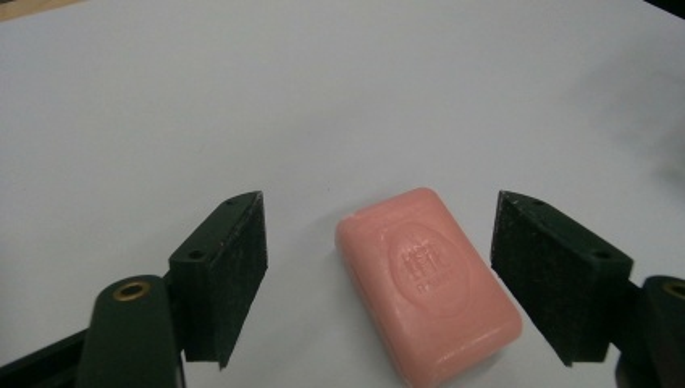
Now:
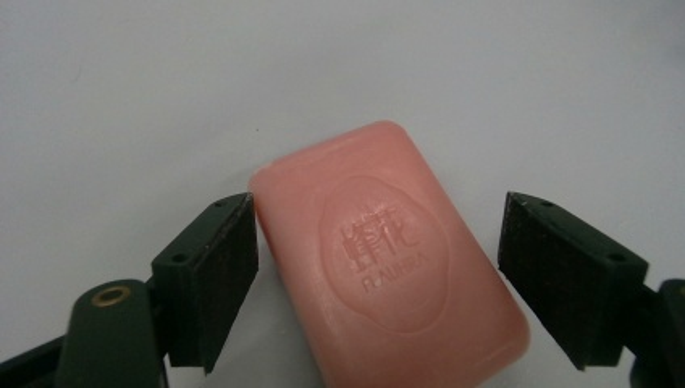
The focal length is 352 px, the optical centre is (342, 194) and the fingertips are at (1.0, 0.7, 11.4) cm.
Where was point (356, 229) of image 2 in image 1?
[411, 255]
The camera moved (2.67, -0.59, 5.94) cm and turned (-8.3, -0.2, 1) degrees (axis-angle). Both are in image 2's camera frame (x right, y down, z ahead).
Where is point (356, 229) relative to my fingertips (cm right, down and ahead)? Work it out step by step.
In image 1: (411, 255)
Lens distortion: small
Corrected for the turn = (411, 255) rotated by (8.3, 0.2, -1) degrees = (412, 202)
Disparity in x = 412 - 356 = 56 px
Pixels from centre = 412 - 342 = 70 px
Depth = (focal length * move right - pixels from centre * move ahead) / disparity = (352 * 2.67 - 70 * 5.94) / 56 = (939.84 - 415.8) / 56 = 524.04 / 56 = 9.4 cm
Right of the camera = (x - centre x) * depth / focal length = (356 - 342) * 9.4 / 352 = 0.4 cm
Down from the camera = (y - centre y) * depth / focal length = (229 - 194) * 9.4 / 352 = 0.9 cm
From the fingertips = (right, down, depth) - fingertips = (0.4, 0.9, 9.4) - (1.0, 0.7, 11.4) = (-0.6, 0.2, -2.0) cm
Would the fingertips close on that exact spot? yes
